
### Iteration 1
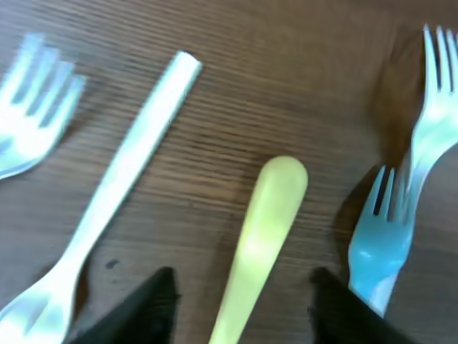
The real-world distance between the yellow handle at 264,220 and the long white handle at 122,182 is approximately 6.4 cm.

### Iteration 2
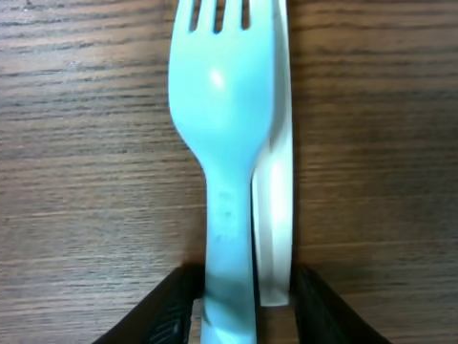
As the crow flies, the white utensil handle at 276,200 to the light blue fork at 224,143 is 2.3 cm.
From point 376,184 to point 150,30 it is 7.5 cm.
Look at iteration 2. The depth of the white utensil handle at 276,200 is 8.6 cm.

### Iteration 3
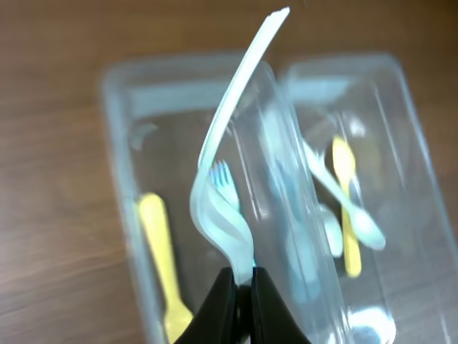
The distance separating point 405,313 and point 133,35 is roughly 44.0 cm.
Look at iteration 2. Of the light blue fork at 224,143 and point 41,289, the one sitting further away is point 41,289.
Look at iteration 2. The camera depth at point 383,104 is 8.2 cm.
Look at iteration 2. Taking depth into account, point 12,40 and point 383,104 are 10.0 cm apart.
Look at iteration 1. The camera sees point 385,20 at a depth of 13.5 cm.
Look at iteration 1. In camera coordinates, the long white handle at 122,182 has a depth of 13.3 cm.
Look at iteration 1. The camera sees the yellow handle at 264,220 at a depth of 13.9 cm.
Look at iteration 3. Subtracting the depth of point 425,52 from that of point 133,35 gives -10.4 cm.
